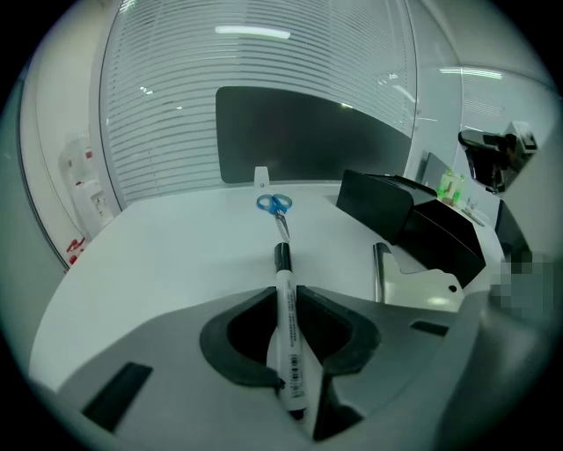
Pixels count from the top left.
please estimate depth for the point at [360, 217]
8.8 inches from the camera.

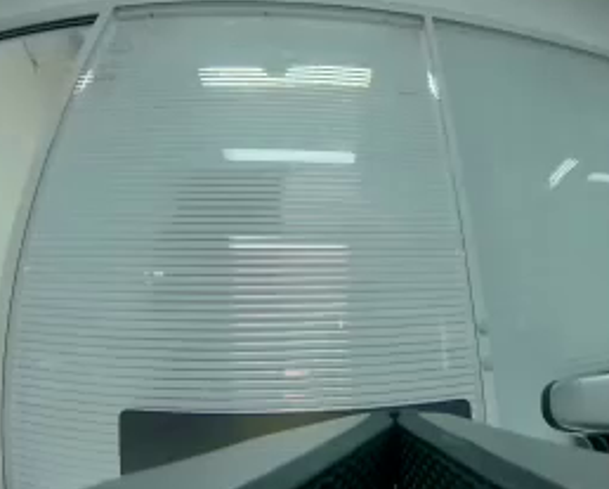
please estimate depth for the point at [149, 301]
34.2 inches from the camera.

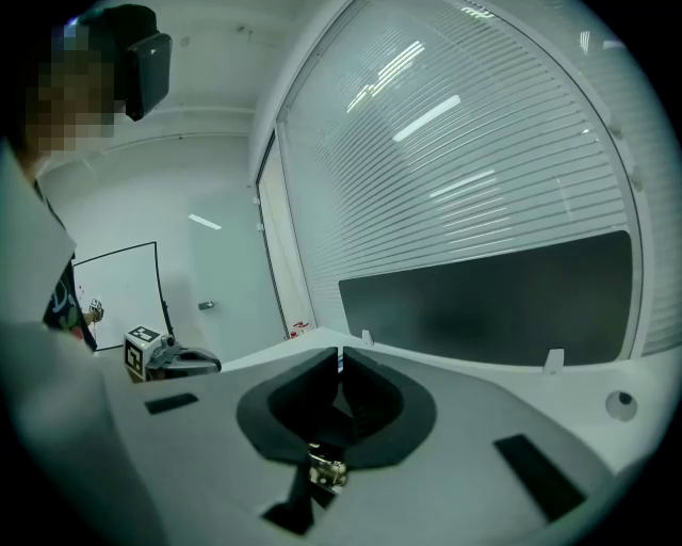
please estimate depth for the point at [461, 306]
11.8 inches from the camera.

